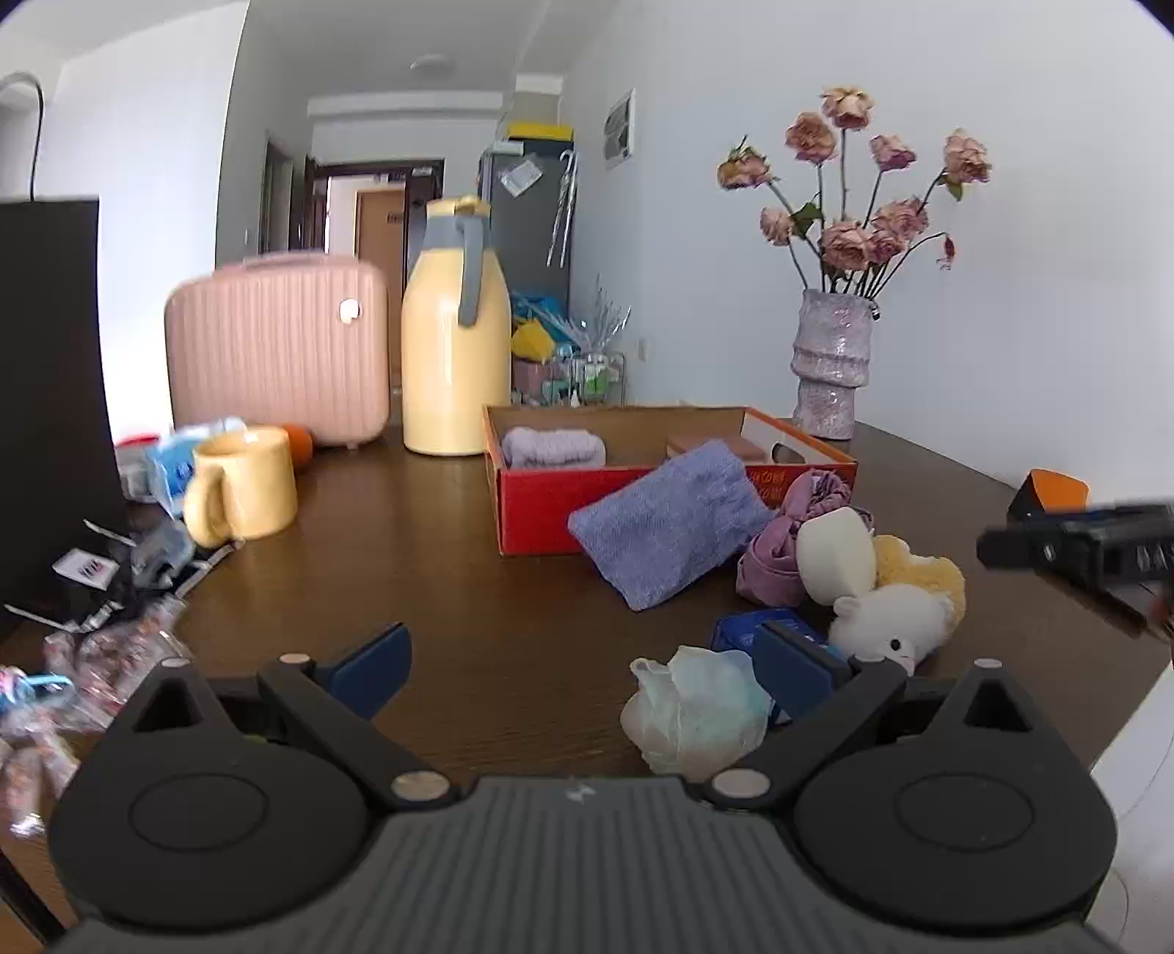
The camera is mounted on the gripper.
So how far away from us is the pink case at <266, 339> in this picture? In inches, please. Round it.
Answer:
I'd say 22 inches.
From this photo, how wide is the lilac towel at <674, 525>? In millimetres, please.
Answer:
Close to 82 millimetres.
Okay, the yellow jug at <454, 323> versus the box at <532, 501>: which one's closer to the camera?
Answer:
the box
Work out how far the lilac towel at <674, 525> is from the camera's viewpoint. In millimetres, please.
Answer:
The lilac towel at <674, 525> sits about 380 millimetres away.
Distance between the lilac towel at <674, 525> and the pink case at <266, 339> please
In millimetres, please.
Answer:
The distance is about 523 millimetres.
